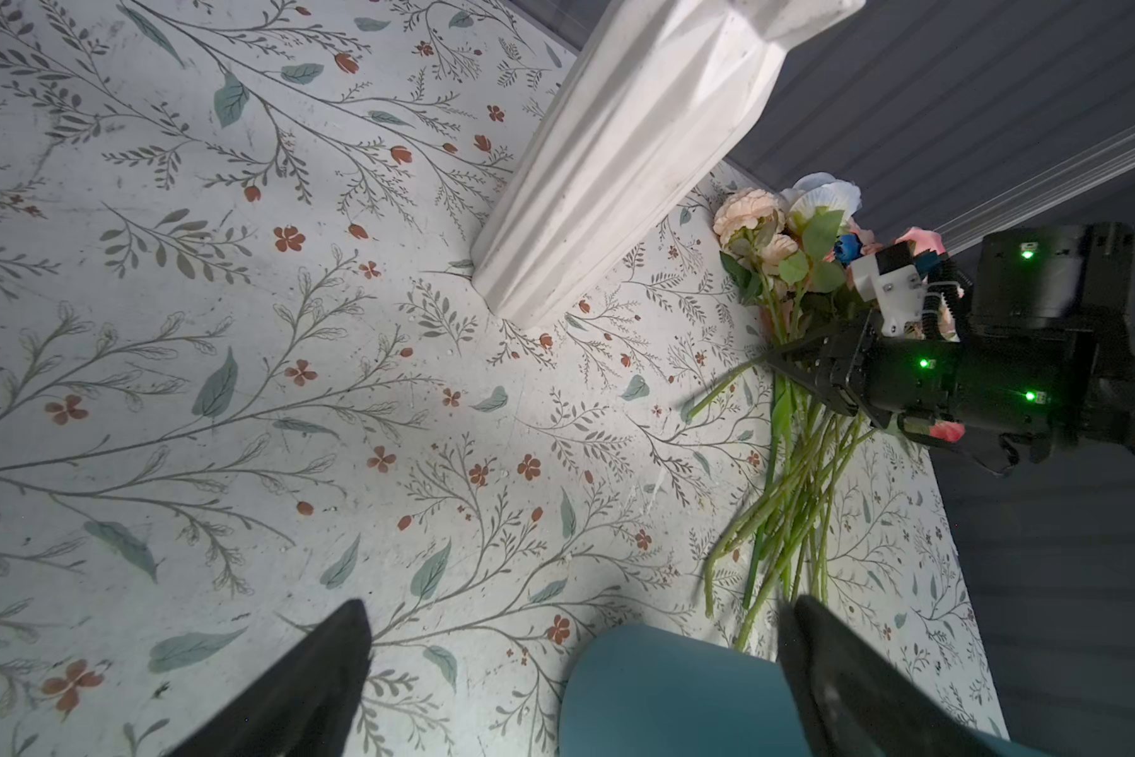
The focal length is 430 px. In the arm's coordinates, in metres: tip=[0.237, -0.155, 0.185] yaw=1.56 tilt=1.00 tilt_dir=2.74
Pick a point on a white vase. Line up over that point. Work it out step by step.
White vase: at (663, 96)
Spot straight below the gripper: (406, 602)
Offset right in the picture ≈ 0.033 m
Offset up in the picture ≈ 0.172 m
Picture right, in the arm's axes = (cos(yaw), sin(yaw)) = (cos(1.56), sin(1.56)) = (0.011, 1.000)
Picture up, in the arm's axes = (-sin(yaw), cos(yaw)) = (-1.000, 0.011)
Move = offset right × picture right + offset up × picture up = 0.033 × (0.011, 1.000) + 0.172 × (-1.000, 0.011) = (-0.172, 0.035) m
Target = tip + move = (0.237, -0.155) + (-0.172, 0.035) = (0.065, -0.120) m
Length of the move = √((-0.172)² + 0.035²) = 0.176 m
Lined up before the move (within 0.02 m)? 0.176 ≥ 0.02, so no
